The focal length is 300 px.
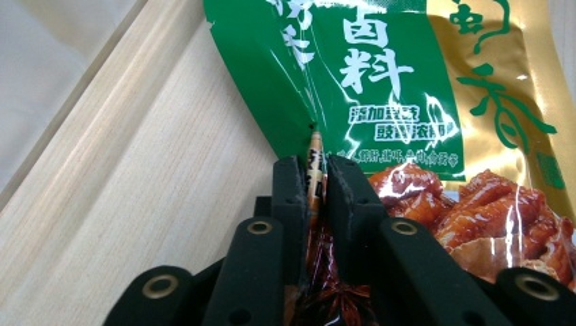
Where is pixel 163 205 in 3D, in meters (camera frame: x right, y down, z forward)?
(-0.047, 0.016, 0.112)

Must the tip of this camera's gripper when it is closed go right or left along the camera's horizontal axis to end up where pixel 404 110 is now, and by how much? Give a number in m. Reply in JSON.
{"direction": "right", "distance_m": 0.030}

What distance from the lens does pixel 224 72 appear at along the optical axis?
13.3 cm

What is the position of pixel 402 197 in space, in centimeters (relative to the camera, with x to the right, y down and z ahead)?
(3.6, 1.1, 9.2)

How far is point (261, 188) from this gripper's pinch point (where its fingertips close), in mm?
20

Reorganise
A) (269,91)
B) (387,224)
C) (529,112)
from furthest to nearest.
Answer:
(529,112), (269,91), (387,224)

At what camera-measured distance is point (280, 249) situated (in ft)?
0.201

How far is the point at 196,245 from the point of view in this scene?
0.108 m

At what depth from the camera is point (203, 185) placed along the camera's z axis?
0.115 meters

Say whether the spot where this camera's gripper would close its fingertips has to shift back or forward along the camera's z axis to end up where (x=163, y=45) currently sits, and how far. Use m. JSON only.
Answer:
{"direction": "forward", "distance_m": 0.023}

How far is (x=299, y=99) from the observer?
97 mm

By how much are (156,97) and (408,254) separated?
0.380ft

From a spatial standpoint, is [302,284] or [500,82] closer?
[302,284]

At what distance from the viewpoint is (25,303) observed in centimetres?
10.0

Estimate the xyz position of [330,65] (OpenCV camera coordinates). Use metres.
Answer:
(0.015, -0.035, 0.105)

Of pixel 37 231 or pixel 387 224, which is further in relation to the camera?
pixel 37 231

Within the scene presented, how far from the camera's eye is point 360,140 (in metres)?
0.099

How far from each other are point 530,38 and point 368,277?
0.127 metres

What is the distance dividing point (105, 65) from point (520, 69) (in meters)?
0.176

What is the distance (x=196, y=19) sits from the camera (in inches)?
5.60

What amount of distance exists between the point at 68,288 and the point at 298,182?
0.295 feet

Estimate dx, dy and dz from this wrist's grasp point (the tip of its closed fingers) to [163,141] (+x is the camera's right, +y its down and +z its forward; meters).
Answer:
(-0.061, -0.016, 0.007)

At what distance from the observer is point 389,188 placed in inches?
3.67

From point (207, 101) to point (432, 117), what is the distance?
3.53 inches

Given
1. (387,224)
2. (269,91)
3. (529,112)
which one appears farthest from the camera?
(529,112)

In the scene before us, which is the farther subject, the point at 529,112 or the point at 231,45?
the point at 529,112

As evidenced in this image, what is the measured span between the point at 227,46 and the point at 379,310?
92mm
